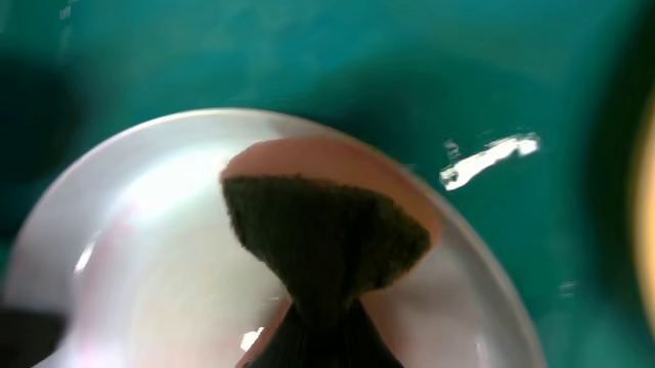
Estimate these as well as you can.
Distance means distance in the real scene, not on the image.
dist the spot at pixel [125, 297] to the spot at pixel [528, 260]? 15.1 cm
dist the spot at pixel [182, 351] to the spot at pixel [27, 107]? 12.1 cm
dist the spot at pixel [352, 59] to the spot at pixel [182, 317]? 11.6 cm
